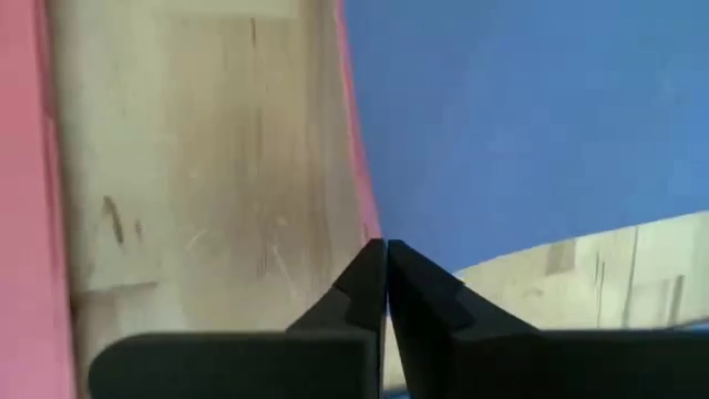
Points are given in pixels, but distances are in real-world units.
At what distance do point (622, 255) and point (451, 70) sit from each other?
0.448ft

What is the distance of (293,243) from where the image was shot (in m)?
0.131

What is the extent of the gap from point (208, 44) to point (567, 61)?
0.490 feet

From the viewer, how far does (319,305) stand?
2.63 inches

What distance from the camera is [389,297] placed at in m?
0.092

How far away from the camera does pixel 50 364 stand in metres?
0.109

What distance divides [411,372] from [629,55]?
0.607 ft

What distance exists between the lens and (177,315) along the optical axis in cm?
12.1

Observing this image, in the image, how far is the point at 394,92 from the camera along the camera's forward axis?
0.135m

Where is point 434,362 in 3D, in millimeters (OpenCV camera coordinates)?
(14, 28, 62)

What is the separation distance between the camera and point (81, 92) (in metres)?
0.102

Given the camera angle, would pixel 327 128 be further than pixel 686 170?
No

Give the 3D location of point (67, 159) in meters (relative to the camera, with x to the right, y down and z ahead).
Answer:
(-0.083, -0.012, 0.104)

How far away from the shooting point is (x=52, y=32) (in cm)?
9.8

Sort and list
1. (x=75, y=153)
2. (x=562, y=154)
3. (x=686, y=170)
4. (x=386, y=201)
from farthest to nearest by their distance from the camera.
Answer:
(x=686, y=170) → (x=562, y=154) → (x=386, y=201) → (x=75, y=153)

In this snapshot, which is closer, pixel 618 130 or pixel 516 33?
pixel 516 33

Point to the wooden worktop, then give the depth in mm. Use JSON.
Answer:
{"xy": [199, 166], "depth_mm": 117}

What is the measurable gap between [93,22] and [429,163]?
11.8 cm
